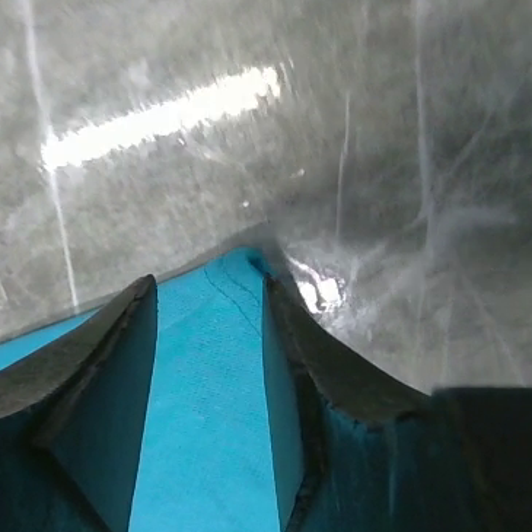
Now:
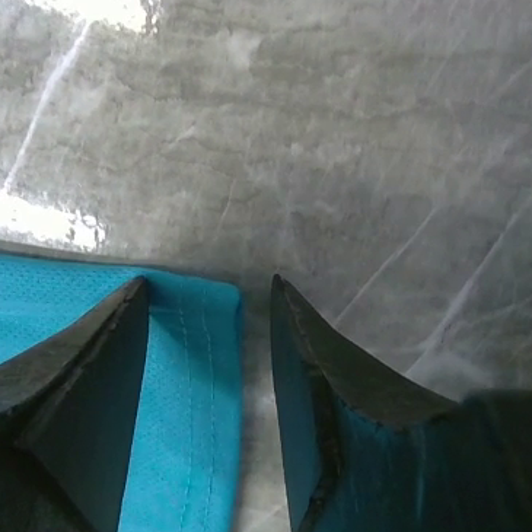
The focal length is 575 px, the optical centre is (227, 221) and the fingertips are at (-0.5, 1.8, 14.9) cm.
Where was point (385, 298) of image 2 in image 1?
[361, 192]
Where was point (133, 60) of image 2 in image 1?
[85, 126]
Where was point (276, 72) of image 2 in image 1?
[169, 73]
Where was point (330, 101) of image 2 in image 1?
[216, 69]
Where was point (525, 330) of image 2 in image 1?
[504, 150]
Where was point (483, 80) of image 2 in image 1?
out of view
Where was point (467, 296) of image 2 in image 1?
[427, 151]
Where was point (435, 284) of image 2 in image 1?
[393, 158]
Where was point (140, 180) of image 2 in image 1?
[137, 205]
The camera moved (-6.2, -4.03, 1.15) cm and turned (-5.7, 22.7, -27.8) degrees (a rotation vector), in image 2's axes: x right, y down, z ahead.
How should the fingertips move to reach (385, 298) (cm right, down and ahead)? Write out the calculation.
In image 1: (361, 192)
Lens distortion: small
Corrected for the turn = (361, 192) rotated by (5.7, -22.7, 27.8) degrees = (151, 148)
Parallax in x = 151 - 385 = -234 px
Pixels from centre = 151 - 227 = -76 px
Depth = (focal length × move right - pixels from centre × move ahead) / parallax = (575 × (-6.2) - (-76) × 1.15) / (-234) = (-3565 - (-87.4)) / (-234) = -3477.6 / (-234) = 14.9 cm
Right of the camera = (x - centre x) × depth / focal length = (385 - 227) × 14.9 / 575 = 4.1 cm
Down from the camera = (y - centre y) × depth / focal length = (298 - 221) × 14.9 / 575 = 2.0 cm
From the fingertips = (right, down, depth) - fingertips = (4.1, 2.0, 14.9) - (-0.5, 1.8, 14.9) = (4.6, 0.2, 0.0) cm
Between the fingers? maybe
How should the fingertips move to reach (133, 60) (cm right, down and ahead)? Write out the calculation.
In image 1: (85, 126)
Lens distortion: small
Corrected for the turn = (85, 126) rotated by (5.7, -22.7, 27.8) degrees = (-101, -86)
Parallax in x = -101 - 133 = -234 px
Pixels from centre = -101 - 227 = -328 px
Depth = (focal length × move right - pixels from centre × move ahead) / parallax = (575 × (-6.2) - (-328) × 1.15) / (-234) = (-3565 - (-377.2)) / (-234) = -3187.8 / (-234) = 13.6 cm
Right of the camera = (x - centre x) × depth / focal length = (133 - 227) × 13.6 / 575 = -2.2 cm
Down from the camera = (y - centre y) × depth / focal length = (60 - 221) × 13.6 / 575 = -3.8 cm
From the fingertips = (right, down, depth) - fingertips = (-2.2, -3.8, 13.6) - (-0.5, 1.8, 14.9) = (-1.7, -5.6, -1.3) cm
Between the fingers? no
